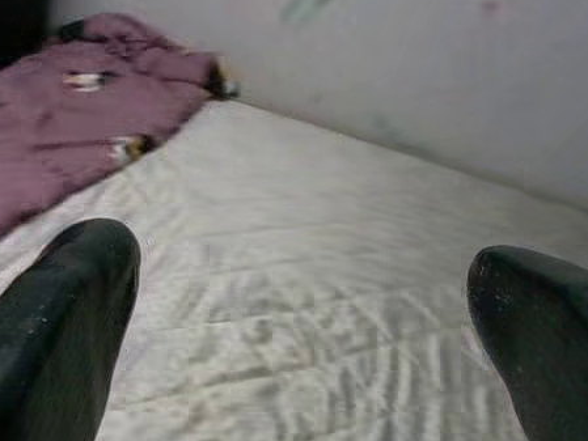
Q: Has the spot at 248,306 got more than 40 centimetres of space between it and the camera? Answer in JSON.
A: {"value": true}
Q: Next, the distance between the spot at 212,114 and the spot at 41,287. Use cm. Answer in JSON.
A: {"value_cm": 126.2}
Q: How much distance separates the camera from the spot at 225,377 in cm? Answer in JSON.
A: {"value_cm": 57.6}
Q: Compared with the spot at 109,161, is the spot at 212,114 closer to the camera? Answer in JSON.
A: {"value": false}
